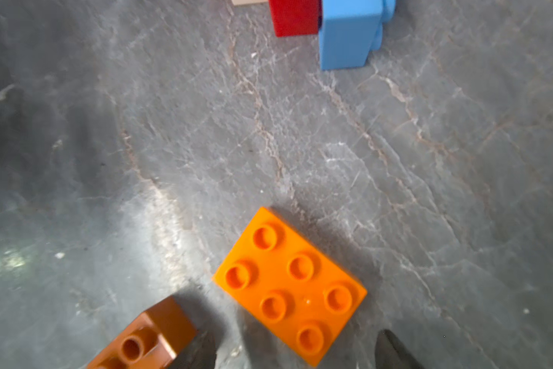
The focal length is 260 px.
### dist the orange oblong studded plastic brick at pixel (296, 291) to the blue brick at pixel (357, 5)?
Options: 9.2 centimetres | 18.0 centimetres
9.2 centimetres

### Before I do anything, I need to know how wide the orange oblong studded plastic brick at pixel (296, 291) is.
Options: 6.1 centimetres | 11.6 centimetres | 3.2 centimetres
3.2 centimetres

### So how long's the orange oblong studded plastic brick at pixel (296, 291)?
Options: 4.8 centimetres | 9.9 centimetres
4.8 centimetres

